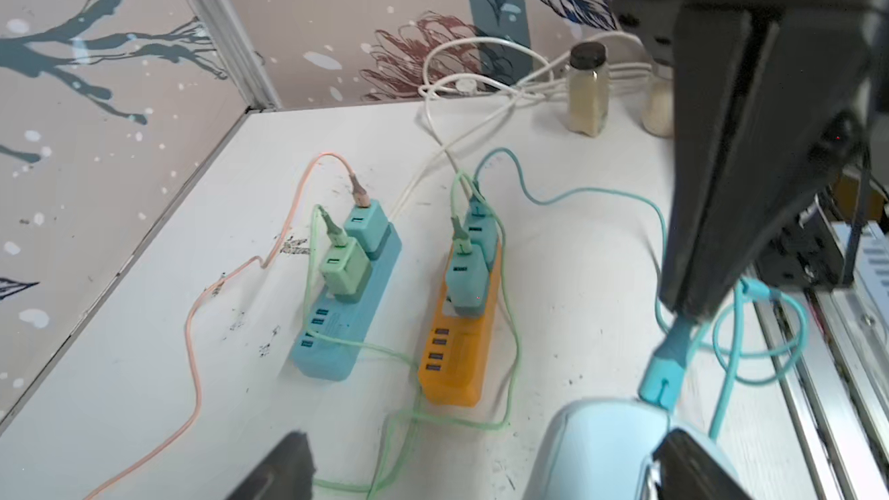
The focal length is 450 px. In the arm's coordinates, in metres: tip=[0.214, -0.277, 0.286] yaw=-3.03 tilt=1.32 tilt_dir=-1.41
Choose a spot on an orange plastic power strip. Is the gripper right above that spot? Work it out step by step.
Orange plastic power strip: pixel (451, 370)
Spot straight below the gripper: below the picture
Error right in the picture ≈ -0.073 m
Error up in the picture ≈ 0.151 m
Picture right, in the arm's axes = (cos(yaw), sin(yaw)) = (cos(-3.03), sin(-3.03)) = (-0.994, -0.111)
Picture up, in the arm's axes = (-sin(yaw), cos(yaw)) = (0.111, -0.994)
Move = error right × picture right + error up × picture up = -0.073 × (-0.994, -0.111) + 0.151 × (0.111, -0.994) = (0.089, -0.142) m
Target = tip + move = (0.214, -0.277) + (0.089, -0.142) = (0.303, -0.419) m
Distance to move = √(0.089² + (-0.142)²) = 0.168 m
Lined up (within 0.02 m)? 0.168 ≥ 0.02, so no
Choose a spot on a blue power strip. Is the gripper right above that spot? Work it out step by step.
Blue power strip: pixel (339, 319)
Spot straight below the gripper: below the picture
Error right in the picture ≈ -0.182 m
Error up in the picture ≈ 0.208 m
Picture right, in the arm's axes = (cos(yaw), sin(yaw)) = (cos(-3.03), sin(-3.03)) = (-0.994, -0.111)
Picture up, in the arm's axes = (-sin(yaw), cos(yaw)) = (0.111, -0.994)
Move = error right × picture right + error up × picture up = -0.182 × (-0.994, -0.111) + 0.208 × (0.111, -0.994) = (0.204, -0.187) m
Target = tip + move = (0.214, -0.277) + (0.204, -0.187) = (0.418, -0.464) m
Distance to move = √(0.204² + (-0.187)²) = 0.277 m
Lined up (within 0.02 m)? 0.277 ≥ 0.02, so no
